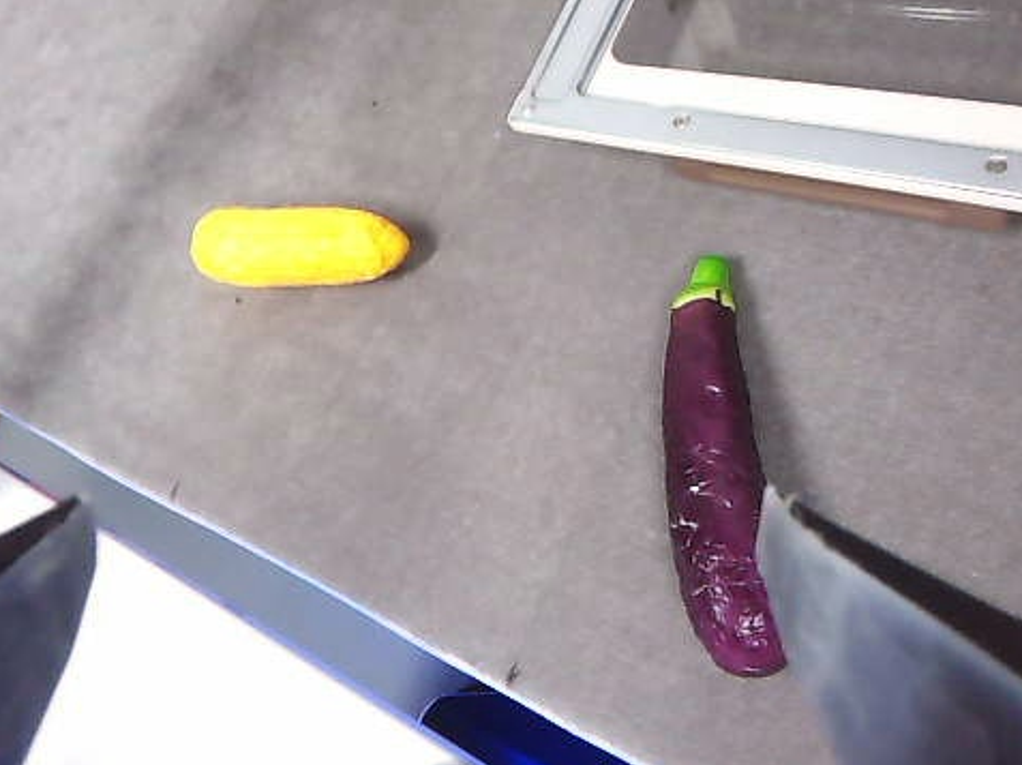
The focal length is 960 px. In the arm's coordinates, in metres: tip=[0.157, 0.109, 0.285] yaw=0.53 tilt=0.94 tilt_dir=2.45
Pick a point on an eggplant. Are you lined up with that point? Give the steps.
Eggplant: at (718, 468)
Spot straight below the gripper: (763, 753)
Gap right in the picture: about 0.005 m, after correcting for the viewing angle (in raw pixels, the point is left of the landing spot)
Gap up in the picture: about 0.091 m
Picture right, in the arm's axes = (cos(yaw), sin(yaw)) = (cos(0.53), sin(0.53)) = (0.863, 0.506)
Picture up, in the arm's axes = (-sin(yaw), cos(yaw)) = (-0.506, 0.863)
Move = gap right * picture right + gap up * picture up = 0.005 * (0.863, 0.506) + 0.091 * (-0.506, 0.863) = (-0.042, 0.081) m
New position = tip + move = (0.157, 0.109) + (-0.042, 0.081) = (0.115, 0.190) m
Length of the move = sqrt((-0.042)^2 + 0.081^2) = 0.091 m
Lined up (within 0.02 m)? 0.091 >= 0.02, so no
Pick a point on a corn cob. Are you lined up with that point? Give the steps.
Corn cob: at (301, 243)
Spot straight below the gripper: (763, 753)
Gap right in the picture: about -0.185 m
Gap up in the picture: about 0.238 m
Picture right, in the arm's axes = (cos(yaw), sin(yaw)) = (cos(0.53), sin(0.53)) = (0.863, 0.506)
Picture up, in the arm's axes = (-sin(yaw), cos(yaw)) = (-0.506, 0.863)
Move = gap right * picture right + gap up * picture up = -0.185 * (0.863, 0.506) + 0.238 * (-0.506, 0.863) = (-0.280, 0.112) m
New position = tip + move = (0.157, 0.109) + (-0.280, 0.112) = (-0.123, 0.221) m
Length of the move = sqrt((-0.280)^2 + 0.112^2) = 0.302 m
Lined up (within 0.02 m)? 0.302 >= 0.02, so no
